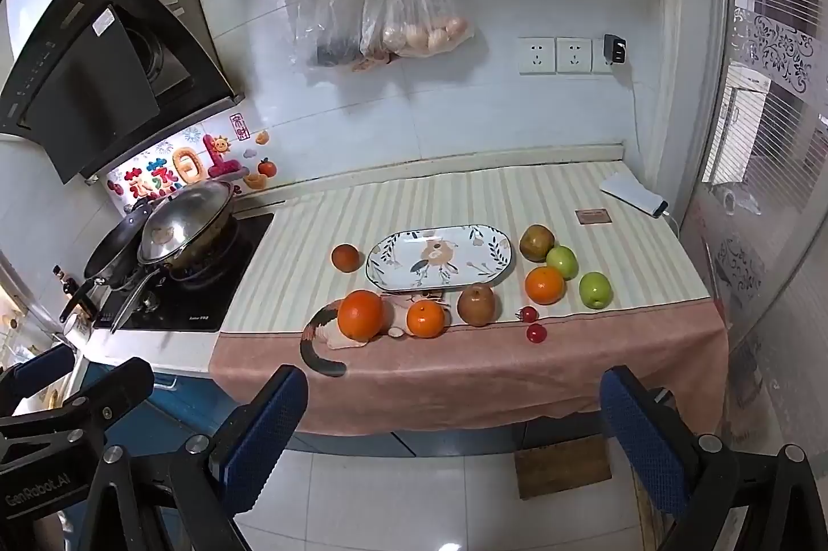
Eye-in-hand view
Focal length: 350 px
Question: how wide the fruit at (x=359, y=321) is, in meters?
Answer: 0.08 meters

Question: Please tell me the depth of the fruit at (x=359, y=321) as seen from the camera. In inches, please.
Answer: 21 inches

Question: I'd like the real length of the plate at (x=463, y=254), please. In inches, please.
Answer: 11 inches

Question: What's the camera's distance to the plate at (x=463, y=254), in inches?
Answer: 27 inches

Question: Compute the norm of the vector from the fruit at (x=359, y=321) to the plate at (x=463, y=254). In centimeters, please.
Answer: 24 centimeters

